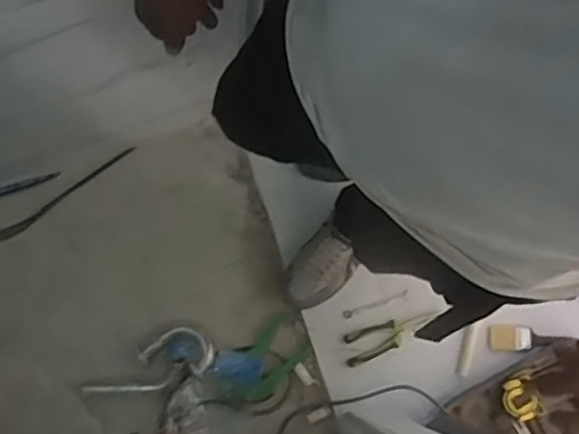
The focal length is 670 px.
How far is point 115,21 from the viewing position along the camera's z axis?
877 millimetres

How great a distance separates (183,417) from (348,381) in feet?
1.067

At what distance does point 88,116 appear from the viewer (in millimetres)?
1175

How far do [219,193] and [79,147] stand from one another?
0.978 feet

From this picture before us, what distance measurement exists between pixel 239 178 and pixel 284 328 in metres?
0.323

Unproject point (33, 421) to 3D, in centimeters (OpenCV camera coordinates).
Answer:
(-48.0, 38.3, 123.0)

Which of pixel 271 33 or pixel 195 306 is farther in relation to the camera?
pixel 195 306

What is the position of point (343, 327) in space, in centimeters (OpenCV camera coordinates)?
(10.6, 21.9, 133.4)

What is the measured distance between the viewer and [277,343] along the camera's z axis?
4.328 feet

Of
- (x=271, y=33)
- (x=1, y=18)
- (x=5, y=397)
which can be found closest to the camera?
(x=271, y=33)

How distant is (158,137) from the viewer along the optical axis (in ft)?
4.576

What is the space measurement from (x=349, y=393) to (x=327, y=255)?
0.270 metres

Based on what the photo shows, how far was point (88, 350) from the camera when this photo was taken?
128.7 cm

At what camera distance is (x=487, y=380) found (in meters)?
1.328

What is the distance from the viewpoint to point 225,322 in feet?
4.474

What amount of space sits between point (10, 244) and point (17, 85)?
0.466 meters

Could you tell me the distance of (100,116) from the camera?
3.890 ft

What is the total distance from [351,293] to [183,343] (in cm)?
34.9

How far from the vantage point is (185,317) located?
1353 millimetres

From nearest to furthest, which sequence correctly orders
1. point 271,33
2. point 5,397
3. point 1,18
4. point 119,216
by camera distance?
point 271,33
point 1,18
point 5,397
point 119,216

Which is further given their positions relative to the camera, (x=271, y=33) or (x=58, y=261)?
(x=58, y=261)

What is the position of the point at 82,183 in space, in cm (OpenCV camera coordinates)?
(-43.1, -7.1, 137.1)

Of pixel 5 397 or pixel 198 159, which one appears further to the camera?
pixel 198 159
